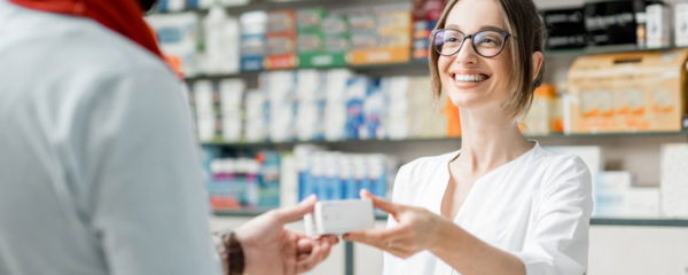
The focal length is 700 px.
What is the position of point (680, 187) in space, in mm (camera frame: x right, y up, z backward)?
(1613, -239, -3332)

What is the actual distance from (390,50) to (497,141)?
2353mm

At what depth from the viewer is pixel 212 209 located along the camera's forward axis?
4.35 m

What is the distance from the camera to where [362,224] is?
1.30m

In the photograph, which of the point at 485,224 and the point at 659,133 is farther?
the point at 659,133

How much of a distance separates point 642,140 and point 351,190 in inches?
63.7

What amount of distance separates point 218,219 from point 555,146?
6.68 feet

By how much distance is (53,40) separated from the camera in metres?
0.72

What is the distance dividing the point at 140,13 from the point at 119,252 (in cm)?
32

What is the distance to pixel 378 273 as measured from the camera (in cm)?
365

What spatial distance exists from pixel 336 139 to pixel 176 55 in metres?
1.25

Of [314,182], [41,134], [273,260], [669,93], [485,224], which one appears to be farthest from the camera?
[314,182]

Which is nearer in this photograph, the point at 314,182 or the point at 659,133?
the point at 659,133

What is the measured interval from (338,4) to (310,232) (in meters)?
3.33

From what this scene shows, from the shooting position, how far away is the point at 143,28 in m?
0.81

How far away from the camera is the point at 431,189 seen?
5.77 feet

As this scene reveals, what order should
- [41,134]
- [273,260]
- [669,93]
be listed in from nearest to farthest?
[41,134] → [273,260] → [669,93]

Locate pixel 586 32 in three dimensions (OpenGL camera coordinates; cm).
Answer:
(126, 54, -361)

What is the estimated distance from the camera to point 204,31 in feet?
14.9

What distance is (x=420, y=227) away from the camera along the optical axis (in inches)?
49.3

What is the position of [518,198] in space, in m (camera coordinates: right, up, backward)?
(0.41, -0.14, -1.61)

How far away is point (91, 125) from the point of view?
0.69m

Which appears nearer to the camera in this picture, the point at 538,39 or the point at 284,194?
the point at 538,39
